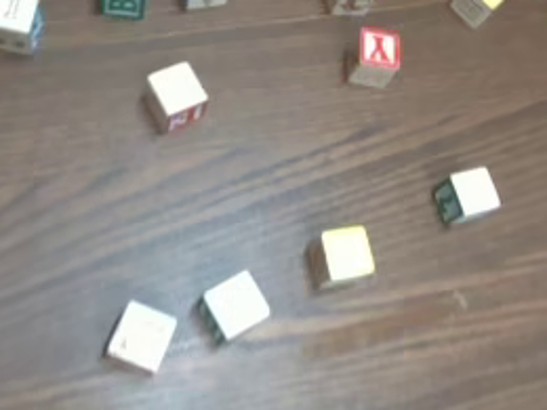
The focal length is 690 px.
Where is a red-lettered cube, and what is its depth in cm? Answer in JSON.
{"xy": [375, 68], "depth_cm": 49.2}
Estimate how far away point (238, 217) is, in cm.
45.5
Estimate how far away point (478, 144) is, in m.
0.526
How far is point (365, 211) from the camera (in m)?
0.482
